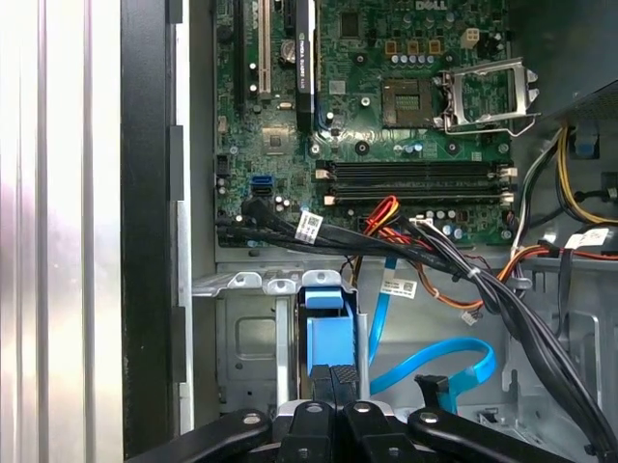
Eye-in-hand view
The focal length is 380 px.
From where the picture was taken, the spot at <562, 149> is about 29.9 centimeters away.
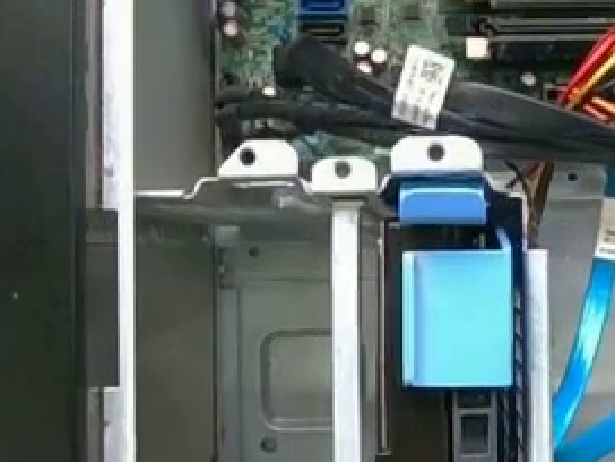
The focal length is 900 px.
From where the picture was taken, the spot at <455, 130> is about 24.2 centimeters away.
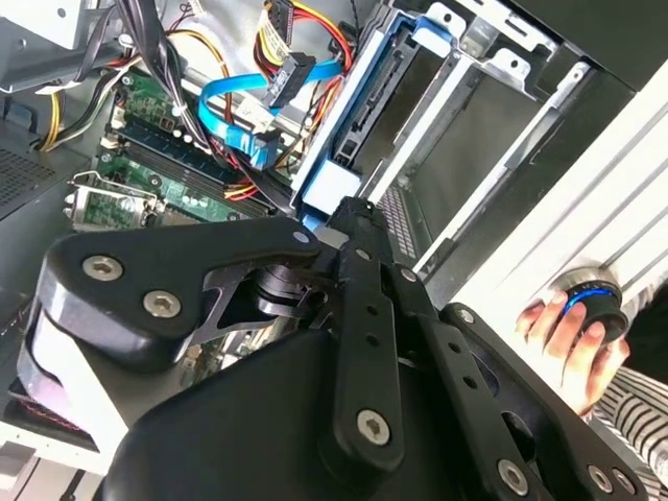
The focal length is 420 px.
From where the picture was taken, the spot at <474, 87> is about 32.3 centimeters away.
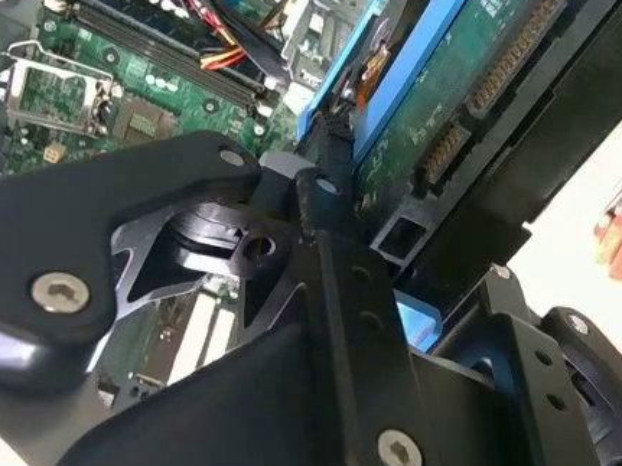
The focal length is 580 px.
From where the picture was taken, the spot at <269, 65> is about 32.0 centimeters away.
